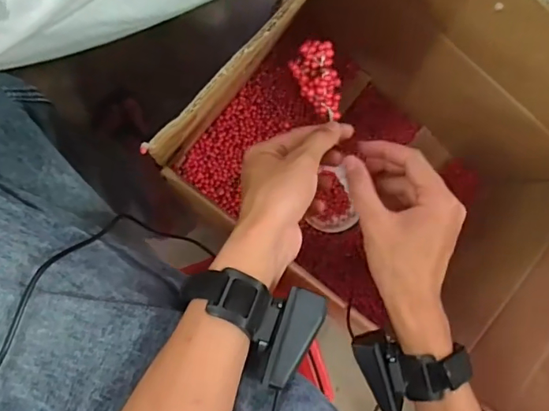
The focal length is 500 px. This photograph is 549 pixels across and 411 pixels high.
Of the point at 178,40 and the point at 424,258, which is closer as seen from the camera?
the point at 424,258

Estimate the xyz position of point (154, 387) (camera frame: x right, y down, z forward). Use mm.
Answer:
(-74, 112, 311)

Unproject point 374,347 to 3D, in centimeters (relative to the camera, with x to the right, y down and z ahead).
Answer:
(8.5, 12.1, 42.8)

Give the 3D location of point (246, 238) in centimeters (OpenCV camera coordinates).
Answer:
(-2.0, 2.3, 35.3)

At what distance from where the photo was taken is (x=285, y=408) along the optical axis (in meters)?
0.346

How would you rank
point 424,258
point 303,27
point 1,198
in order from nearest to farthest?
point 1,198
point 424,258
point 303,27

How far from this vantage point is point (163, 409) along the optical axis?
30.0cm

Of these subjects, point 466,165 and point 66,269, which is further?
point 466,165

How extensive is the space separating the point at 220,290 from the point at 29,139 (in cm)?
21.6

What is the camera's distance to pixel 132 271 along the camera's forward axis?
14.70 inches

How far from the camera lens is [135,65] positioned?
85.0 cm

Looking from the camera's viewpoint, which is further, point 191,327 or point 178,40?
point 178,40

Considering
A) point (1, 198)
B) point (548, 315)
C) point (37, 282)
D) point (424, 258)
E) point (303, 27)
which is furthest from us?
point (303, 27)

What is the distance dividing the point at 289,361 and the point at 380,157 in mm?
190

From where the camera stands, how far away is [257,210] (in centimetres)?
36.2

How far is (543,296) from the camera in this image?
0.559 meters

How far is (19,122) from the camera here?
1.376 ft

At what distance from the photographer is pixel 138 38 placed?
83.4 cm

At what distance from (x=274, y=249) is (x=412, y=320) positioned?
0.125m

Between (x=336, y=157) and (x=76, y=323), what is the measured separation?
10.12 inches

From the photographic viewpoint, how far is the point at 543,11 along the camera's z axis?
0.434 metres

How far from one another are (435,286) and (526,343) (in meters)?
0.202
